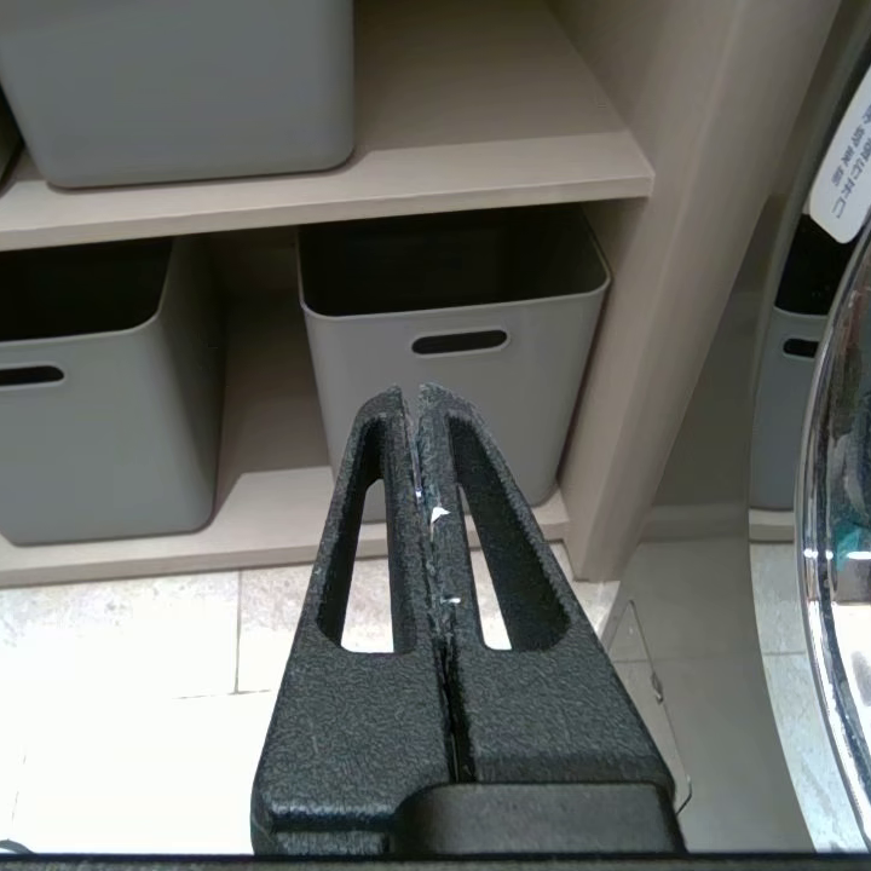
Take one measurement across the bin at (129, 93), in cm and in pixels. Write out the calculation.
Physical size: about 22.3 cm
Opposite edges: (6, 93), (351, 93)
Size in pixels = 351 - 6 = 345 px
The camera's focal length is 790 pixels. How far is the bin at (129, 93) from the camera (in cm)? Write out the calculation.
Depth = focal length * physical size / size in pixels = 790 * 22.3 / 345 = 51.1 cm
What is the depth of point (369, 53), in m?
0.697
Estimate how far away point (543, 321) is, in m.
0.643
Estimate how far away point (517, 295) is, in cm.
88.0
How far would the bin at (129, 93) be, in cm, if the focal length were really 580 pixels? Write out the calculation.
Depth = focal length * physical size / size in pixels = 580 * 22.3 / 345 = 37.5 cm
